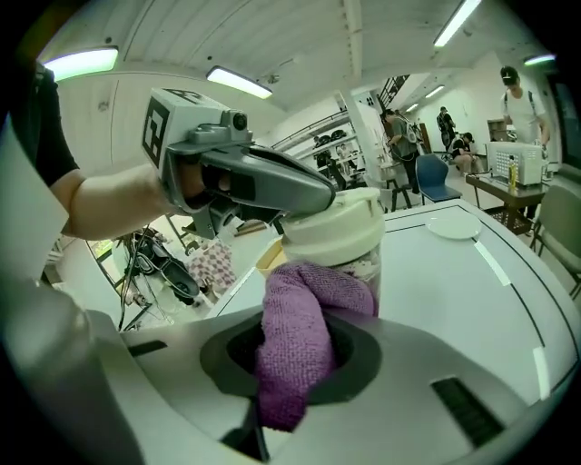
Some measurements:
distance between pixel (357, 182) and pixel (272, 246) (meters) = 2.8
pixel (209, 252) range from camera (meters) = 1.7
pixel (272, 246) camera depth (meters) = 0.5
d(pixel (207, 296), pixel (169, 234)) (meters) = 3.3
